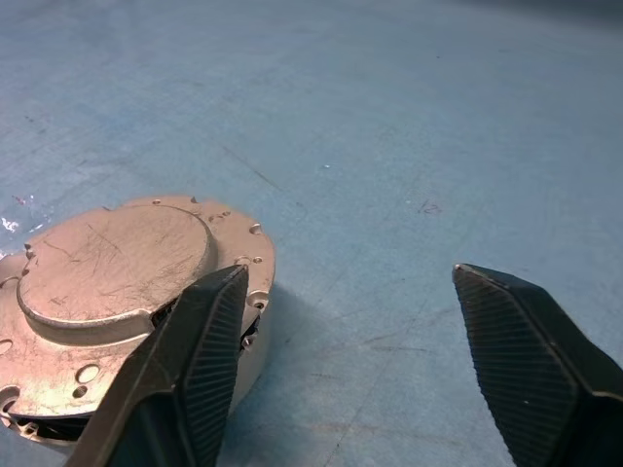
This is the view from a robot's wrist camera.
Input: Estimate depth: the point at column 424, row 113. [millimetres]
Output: 269 millimetres
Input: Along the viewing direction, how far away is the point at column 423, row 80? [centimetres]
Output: 30.3 centimetres
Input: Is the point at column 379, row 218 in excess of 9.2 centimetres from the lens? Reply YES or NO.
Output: YES
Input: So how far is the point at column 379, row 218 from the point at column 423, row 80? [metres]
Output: 0.160 metres
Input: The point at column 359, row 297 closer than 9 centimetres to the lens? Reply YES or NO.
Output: NO
